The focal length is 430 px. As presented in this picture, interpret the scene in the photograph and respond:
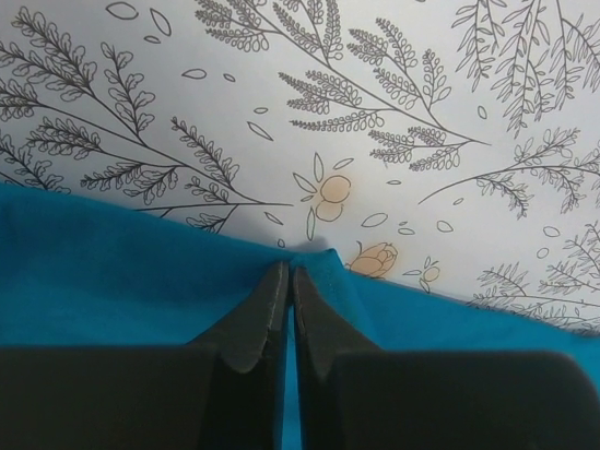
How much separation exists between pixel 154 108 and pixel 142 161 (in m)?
0.016

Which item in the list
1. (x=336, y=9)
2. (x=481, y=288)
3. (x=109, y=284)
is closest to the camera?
(x=336, y=9)

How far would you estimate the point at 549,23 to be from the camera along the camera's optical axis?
130 millimetres

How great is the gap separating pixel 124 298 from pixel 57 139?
55 millimetres

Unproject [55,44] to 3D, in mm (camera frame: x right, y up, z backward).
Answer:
(-57, 42, -98)

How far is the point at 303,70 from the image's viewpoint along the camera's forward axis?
0.117 metres

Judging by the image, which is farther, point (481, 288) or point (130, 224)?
point (481, 288)

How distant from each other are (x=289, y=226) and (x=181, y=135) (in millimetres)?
47

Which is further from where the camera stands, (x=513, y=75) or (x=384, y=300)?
(x=384, y=300)

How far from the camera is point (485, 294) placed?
0.638 ft

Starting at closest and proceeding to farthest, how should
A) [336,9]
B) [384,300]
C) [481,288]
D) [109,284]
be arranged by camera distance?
[336,9]
[109,284]
[384,300]
[481,288]

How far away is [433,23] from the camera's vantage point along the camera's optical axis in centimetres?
12.0

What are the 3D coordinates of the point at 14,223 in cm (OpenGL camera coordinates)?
(-7.7, 0.0, -11.4)

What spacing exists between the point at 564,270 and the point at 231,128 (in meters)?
0.172

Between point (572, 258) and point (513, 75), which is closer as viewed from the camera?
point (513, 75)

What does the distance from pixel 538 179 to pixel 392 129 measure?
0.228 ft

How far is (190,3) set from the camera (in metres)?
0.101

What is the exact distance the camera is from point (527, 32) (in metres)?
0.129

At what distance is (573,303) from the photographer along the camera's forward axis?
0.219 metres

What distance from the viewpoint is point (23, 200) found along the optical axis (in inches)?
4.38

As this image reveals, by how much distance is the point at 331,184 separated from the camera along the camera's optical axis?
14.0 centimetres

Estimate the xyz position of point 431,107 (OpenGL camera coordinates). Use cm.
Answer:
(4.1, 3.7, -13.4)

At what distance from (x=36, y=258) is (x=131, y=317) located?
3.6 centimetres
